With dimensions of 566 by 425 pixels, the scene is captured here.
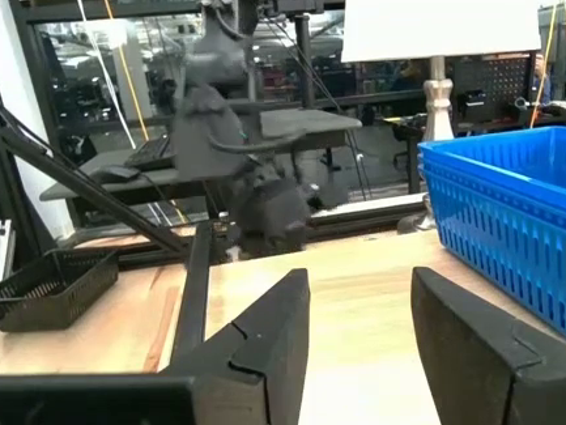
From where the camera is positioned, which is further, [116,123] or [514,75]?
[116,123]

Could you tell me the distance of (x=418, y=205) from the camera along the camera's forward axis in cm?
81.1

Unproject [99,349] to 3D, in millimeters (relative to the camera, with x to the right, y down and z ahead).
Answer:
(-207, 157, 508)

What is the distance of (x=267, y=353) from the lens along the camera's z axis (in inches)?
2.50

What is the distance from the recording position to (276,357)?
0.209 feet

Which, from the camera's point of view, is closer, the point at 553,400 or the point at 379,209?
the point at 553,400

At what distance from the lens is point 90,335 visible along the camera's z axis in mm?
545

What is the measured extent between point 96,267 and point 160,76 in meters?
3.397

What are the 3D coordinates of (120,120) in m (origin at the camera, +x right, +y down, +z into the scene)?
(-1.349, -0.771, 3.731)

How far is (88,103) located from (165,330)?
363.7 centimetres

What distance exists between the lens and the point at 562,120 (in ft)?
8.245

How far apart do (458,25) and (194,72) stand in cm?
29.4

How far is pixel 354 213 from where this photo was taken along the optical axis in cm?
80.4

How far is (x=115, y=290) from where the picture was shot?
2.167 feet

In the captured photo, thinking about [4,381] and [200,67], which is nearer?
[4,381]

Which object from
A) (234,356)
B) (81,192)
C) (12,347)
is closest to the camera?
(234,356)

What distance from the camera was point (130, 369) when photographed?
46.3cm

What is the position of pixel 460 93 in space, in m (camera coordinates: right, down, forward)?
(1.001, -0.670, 2.303)

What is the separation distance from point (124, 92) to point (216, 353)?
400.6cm

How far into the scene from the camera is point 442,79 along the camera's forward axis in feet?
1.899

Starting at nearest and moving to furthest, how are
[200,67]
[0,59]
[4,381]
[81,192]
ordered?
1. [4,381]
2. [200,67]
3. [81,192]
4. [0,59]

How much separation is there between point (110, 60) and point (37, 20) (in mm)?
599

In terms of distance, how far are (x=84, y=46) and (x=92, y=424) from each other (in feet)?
13.585
